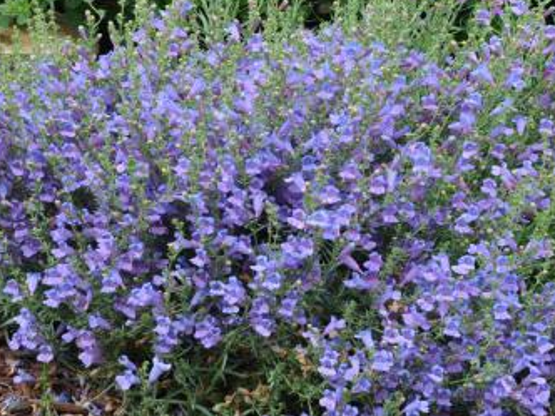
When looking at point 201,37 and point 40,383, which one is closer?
point 40,383

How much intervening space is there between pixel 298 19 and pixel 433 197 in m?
1.15

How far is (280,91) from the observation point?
2958 mm

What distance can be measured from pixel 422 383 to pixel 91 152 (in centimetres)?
93

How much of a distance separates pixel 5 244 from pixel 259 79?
0.69m

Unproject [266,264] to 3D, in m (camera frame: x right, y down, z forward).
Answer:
(-0.02, 0.12, 2.66)

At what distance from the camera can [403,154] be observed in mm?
2812

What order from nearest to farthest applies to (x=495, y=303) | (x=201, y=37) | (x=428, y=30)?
(x=495, y=303) < (x=428, y=30) < (x=201, y=37)

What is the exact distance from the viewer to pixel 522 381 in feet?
9.13

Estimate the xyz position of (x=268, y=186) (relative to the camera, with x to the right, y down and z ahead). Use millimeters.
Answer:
(-21, -50, 2976)

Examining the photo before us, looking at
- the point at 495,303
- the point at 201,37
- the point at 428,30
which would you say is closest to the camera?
the point at 495,303

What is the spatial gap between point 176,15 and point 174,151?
0.45 metres

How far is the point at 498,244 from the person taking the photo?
2775 mm

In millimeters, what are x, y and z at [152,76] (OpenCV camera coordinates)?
(-303, -322, 3144)

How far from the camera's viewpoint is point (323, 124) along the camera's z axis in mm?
2971

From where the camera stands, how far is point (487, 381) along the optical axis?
2664mm

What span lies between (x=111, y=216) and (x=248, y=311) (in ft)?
1.25

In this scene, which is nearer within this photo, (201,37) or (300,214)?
(300,214)

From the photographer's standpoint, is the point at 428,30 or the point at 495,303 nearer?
the point at 495,303

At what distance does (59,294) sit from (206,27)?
0.89 metres

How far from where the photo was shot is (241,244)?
2.74m

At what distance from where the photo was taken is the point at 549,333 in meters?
2.80

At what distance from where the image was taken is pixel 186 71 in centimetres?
312
